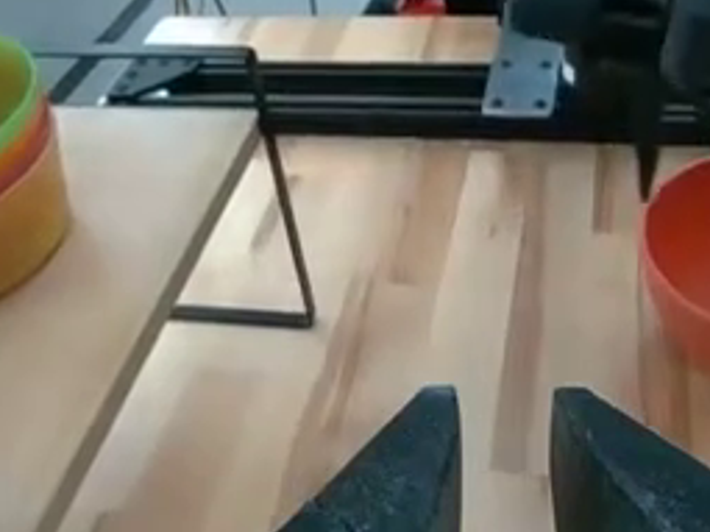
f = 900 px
The surface at x=499, y=129 lies at a distance from the surface at x=71, y=229 of about 34.9 cm.
A straight line from the surface at x=588, y=9 to the surface at x=661, y=505 would be 34.4 cm long.
Of the surface at x=661, y=505 and the surface at x=499, y=129, the more remote from the camera is the surface at x=499, y=129.
The surface at x=555, y=154 appears at a camera distance of 63.0 cm.
